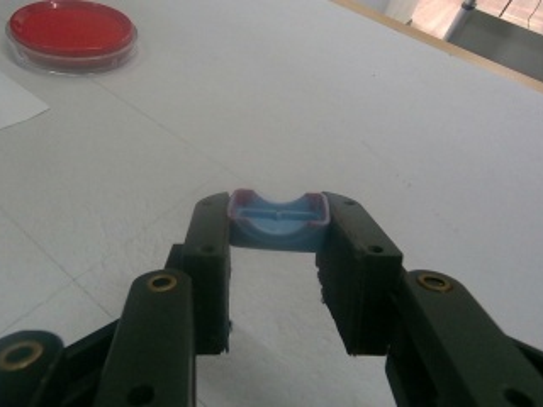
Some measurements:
(1) Which is closer to the camera if you compare the spot at [382, 158] and the spot at [109, 253]? Tell me briefly.
Solution: The spot at [109, 253] is nearer the lens.
(2) Distance of the spot at [235, 148] from the lens? Tell me briefly.
Solution: Maybe 8.1 inches.
(3) How much distance separates the camera from the spot at [50, 72]? Tell me briefly.
Solution: The camera is 8.5 inches from the spot at [50, 72].
(4) If I'm looking through this camera, how far away is the spot at [324, 382]? Tell me briefly.
Solution: Estimated at 5.2 inches.
(5) What depth would a depth sensor at the camera report for the spot at [168, 26]? Tell me briefly.
Solution: I'd estimate 11.3 inches.
